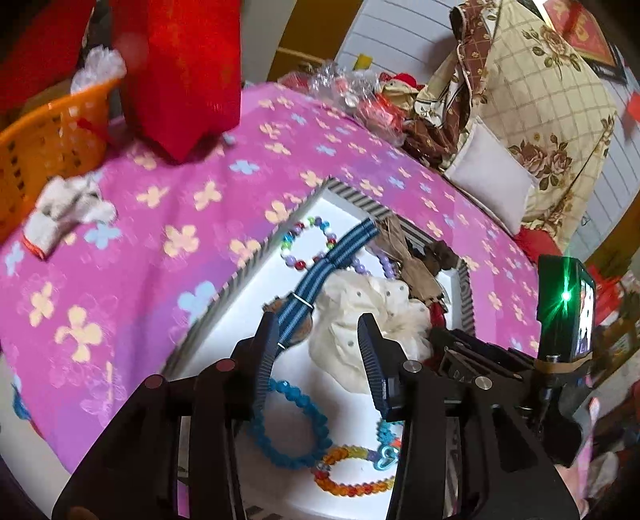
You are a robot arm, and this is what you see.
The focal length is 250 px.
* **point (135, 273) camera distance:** 16.9 cm
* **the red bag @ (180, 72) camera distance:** 16.7 cm
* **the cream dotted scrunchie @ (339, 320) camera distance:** 17.9 cm
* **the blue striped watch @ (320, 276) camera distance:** 21.3 cm
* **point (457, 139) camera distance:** 78.0 cm
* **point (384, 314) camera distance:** 19.7 cm
